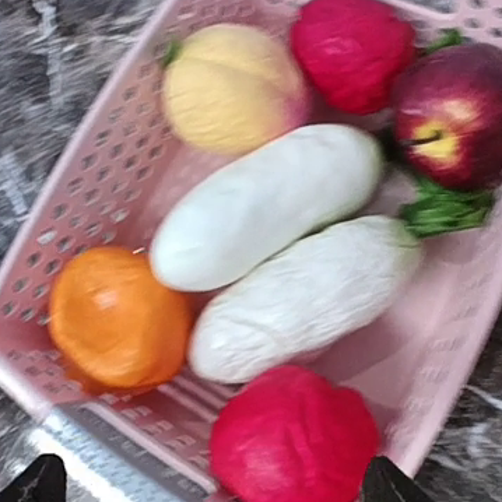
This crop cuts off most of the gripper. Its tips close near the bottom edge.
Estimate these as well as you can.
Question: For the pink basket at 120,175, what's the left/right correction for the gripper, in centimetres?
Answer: left 5.4 centimetres

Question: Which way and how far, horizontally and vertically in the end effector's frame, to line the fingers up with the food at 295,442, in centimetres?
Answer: right 3.2 centimetres and down 5.9 centimetres

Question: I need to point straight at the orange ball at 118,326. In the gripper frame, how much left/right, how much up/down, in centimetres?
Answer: left 4.7 centimetres and down 4.9 centimetres

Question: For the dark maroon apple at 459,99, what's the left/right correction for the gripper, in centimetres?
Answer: right 11.2 centimetres

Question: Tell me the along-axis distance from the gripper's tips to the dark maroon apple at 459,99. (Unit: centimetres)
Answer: 14.1 centimetres

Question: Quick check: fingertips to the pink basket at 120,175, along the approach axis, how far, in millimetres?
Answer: 199 millimetres

